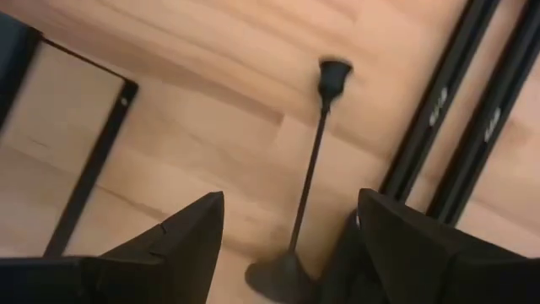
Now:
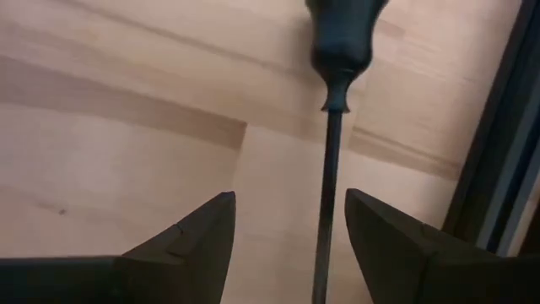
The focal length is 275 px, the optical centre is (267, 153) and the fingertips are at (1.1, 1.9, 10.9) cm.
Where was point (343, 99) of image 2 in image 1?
[328, 106]
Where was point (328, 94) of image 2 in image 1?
[322, 105]
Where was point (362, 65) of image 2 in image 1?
[336, 92]
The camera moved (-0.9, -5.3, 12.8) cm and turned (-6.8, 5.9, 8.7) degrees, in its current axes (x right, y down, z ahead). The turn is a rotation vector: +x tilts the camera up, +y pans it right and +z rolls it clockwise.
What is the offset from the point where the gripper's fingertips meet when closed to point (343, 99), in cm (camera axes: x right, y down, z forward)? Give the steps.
Match in image 1: (328, 106)
Lens distortion: small
Corrected for the turn = (328, 106) rotated by (6.8, -5.9, -8.7) degrees = (290, 66)
Disparity in x = 290 - 343 = -53 px
Pixels from centre = 290 - 267 = 23 px
Depth = (focal length * move right - pixels from centre * move ahead) / disparity = (275 * (-0.9) - 23 * 12.8) / (-53) = (-247.5 - 294.4) / (-53) = -541.9 / (-53) = 10.2 cm
Right of the camera = (x - centre x) * depth / focal length = (343 - 267) * 10.2 / 275 = 2.8 cm
Down from the camera = (y - centre y) * depth / focal length = (99 - 153) * 10.2 / 275 = -2.0 cm
Offset = (right, down, depth) - fingertips = (2.8, -2.0, 10.2) - (1.1, 1.9, 10.9) = (1.7, -3.9, -0.7) cm
Between the fingers? no
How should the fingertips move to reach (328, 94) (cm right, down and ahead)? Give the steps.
Match in image 1: (322, 105)
Lens distortion: small
Corrected for the turn = (322, 105) rotated by (6.8, -5.9, -8.7) degrees = (284, 66)
Disparity in x = 284 - 328 = -44 px
Pixels from centre = 284 - 267 = 17 px
Depth = (focal length * move right - pixels from centre * move ahead) / disparity = (275 * (-0.9) - 17 * 12.8) / (-44) = (-247.5 - 217.6) / (-44) = -465.1 / (-44) = 10.6 cm
Right of the camera = (x - centre x) * depth / focal length = (328 - 267) * 10.6 / 275 = 2.4 cm
Down from the camera = (y - centre y) * depth / focal length = (94 - 153) * 10.6 / 275 = -2.3 cm
Offset = (right, down, depth) - fingertips = (2.4, -2.3, 10.6) - (1.1, 1.9, 10.9) = (1.3, -4.2, -0.3) cm
Between the fingers? no
